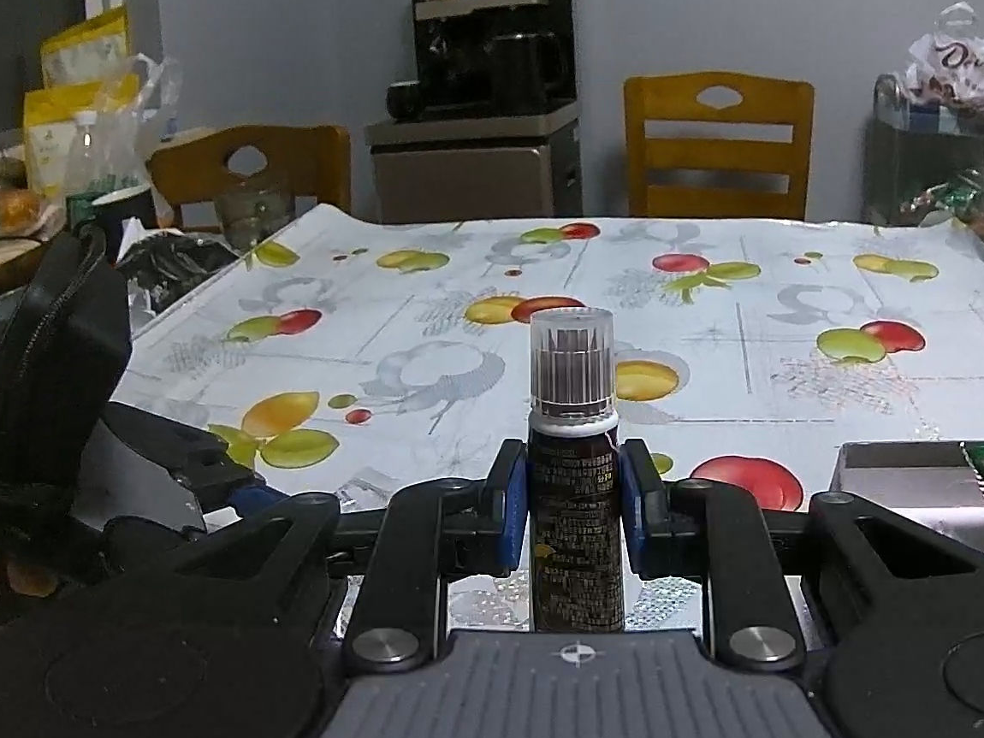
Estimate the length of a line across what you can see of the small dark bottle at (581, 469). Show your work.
Real span ≈ 1.7 cm
Edge pixels: (528, 471), (617, 469)
Span in the image = √((617 - 528)² + (471 - 469)²) = 89 px
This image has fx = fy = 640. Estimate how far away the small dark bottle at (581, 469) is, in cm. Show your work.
Distance = focal length × real span / span in the image = 640 × 1.7 / 89 = 12.2 cm
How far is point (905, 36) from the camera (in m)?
1.326
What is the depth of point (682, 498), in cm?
9.9
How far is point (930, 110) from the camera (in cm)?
119.0
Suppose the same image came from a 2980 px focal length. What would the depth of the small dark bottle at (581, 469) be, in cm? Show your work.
Distance = focal length × real span / span in the image = 2980 × 1.7 / 89 = 56.9 cm
